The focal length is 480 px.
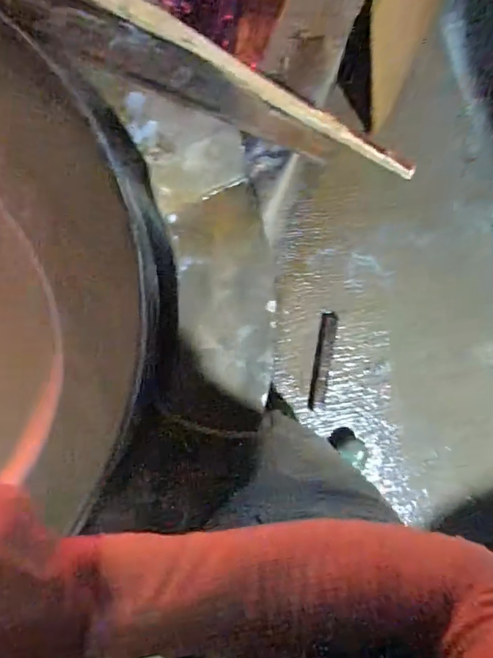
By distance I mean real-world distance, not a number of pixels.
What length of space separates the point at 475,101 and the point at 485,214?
336mm

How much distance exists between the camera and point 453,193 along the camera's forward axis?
1564 mm

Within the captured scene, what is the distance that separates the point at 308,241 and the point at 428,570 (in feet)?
3.741

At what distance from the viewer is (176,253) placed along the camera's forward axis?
0.762 meters

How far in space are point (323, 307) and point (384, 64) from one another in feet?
2.560

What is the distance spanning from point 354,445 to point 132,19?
1.121 metres

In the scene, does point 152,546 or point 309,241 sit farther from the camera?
point 309,241

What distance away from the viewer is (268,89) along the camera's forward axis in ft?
2.012

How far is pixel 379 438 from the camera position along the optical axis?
1.380 metres

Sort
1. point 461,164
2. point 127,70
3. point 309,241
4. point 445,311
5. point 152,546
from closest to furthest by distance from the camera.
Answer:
1. point 152,546
2. point 127,70
3. point 309,241
4. point 461,164
5. point 445,311

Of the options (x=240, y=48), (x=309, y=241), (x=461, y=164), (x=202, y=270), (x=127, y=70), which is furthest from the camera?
(x=461, y=164)

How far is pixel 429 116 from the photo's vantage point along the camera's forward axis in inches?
60.56

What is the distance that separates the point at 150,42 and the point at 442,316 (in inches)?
55.36

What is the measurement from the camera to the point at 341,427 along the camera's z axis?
4.575 ft

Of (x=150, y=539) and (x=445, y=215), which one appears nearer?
(x=150, y=539)

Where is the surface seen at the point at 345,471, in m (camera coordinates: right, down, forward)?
(0.200, 0.287, 0.964)

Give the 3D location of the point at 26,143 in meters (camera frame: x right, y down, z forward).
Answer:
(-0.267, -0.225, 0.583)

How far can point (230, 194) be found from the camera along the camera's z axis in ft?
2.544

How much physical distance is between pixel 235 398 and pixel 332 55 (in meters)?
0.582

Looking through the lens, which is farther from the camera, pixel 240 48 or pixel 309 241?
pixel 309 241

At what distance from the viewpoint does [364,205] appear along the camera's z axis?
138.7 centimetres

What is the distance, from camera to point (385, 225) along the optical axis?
140.4cm

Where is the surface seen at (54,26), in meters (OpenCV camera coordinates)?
(-0.241, -0.379, 0.601)
